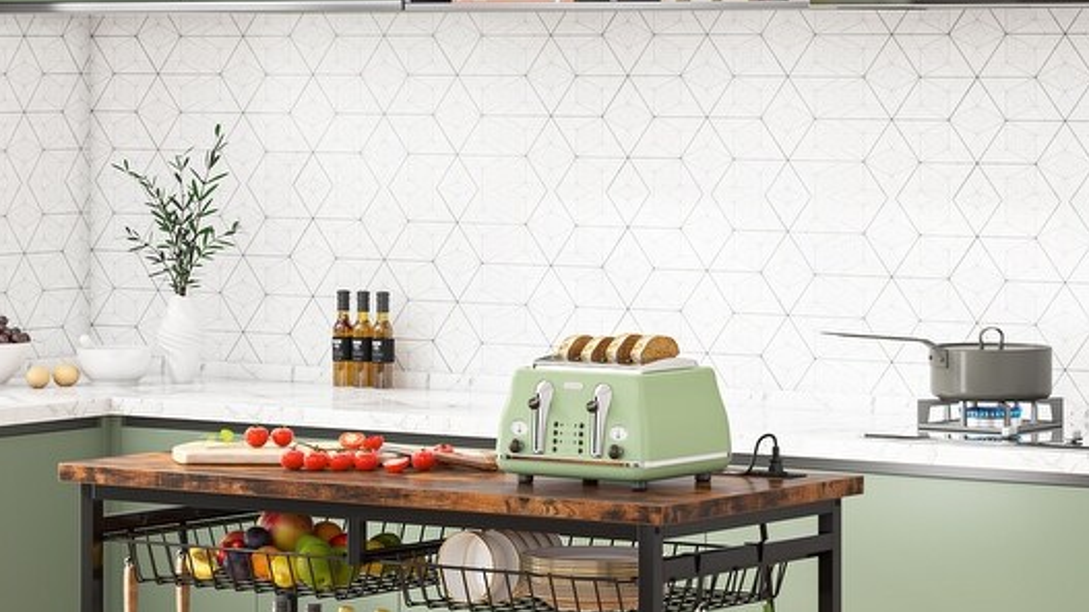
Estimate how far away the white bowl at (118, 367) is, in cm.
1013.4
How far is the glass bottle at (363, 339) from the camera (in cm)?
999.6
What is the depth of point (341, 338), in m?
10.018
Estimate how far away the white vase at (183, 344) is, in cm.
1026.7
